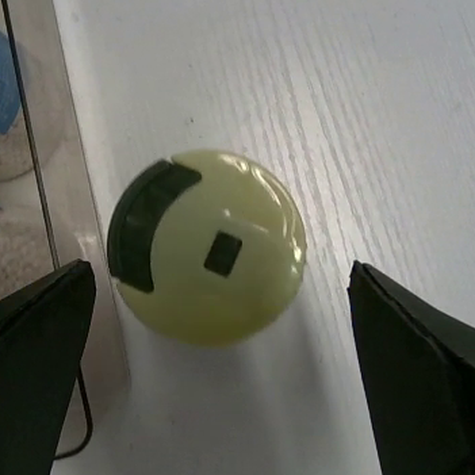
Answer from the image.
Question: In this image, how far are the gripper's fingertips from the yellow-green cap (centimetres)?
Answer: 2.9

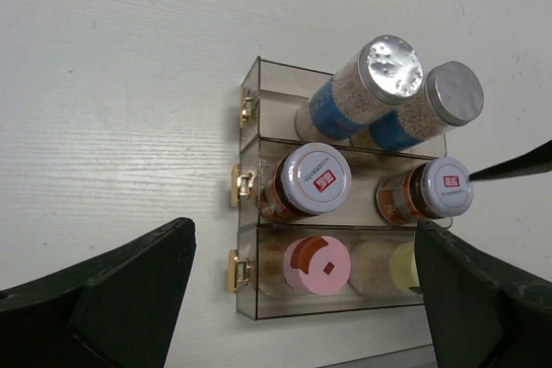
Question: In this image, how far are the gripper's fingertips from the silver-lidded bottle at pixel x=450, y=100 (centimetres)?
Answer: 24.8

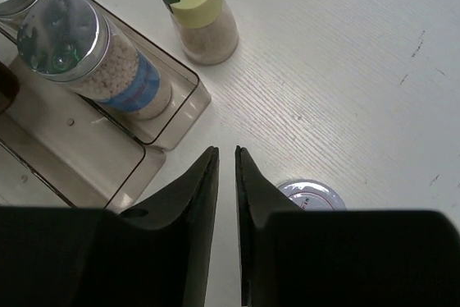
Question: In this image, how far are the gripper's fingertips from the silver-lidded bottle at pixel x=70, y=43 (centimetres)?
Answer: 13.1

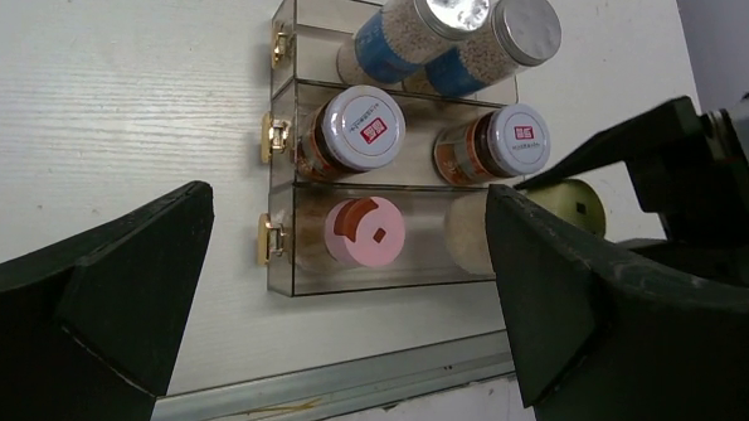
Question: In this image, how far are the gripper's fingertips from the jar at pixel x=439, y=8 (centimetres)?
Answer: 22.1

